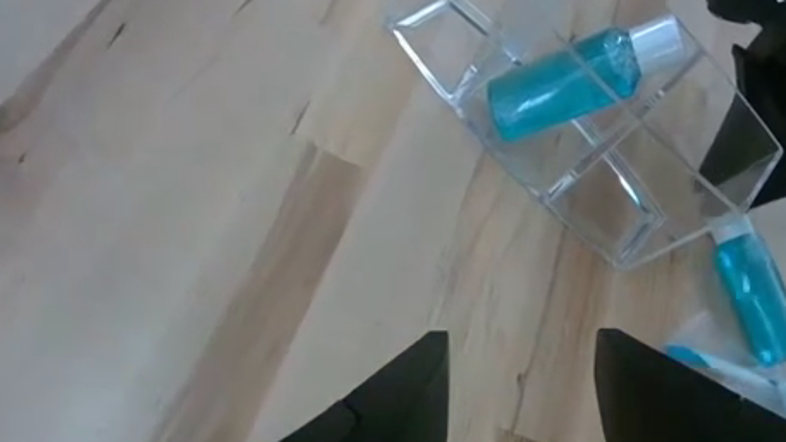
Horizontally in the image, which side of the white cap located at [659, 47] is the gripper on?
A) right B) left
Answer:
B) left
Name the horizontal direction in the image that the small blue tube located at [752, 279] should be moved to align with the gripper.
A) left B) right
Answer:
A) left
Considering only the image's vertical axis, to reach the small blue tube, which way does the white cap located at [659, 47] need to move?
A) up B) down
Answer:
B) down
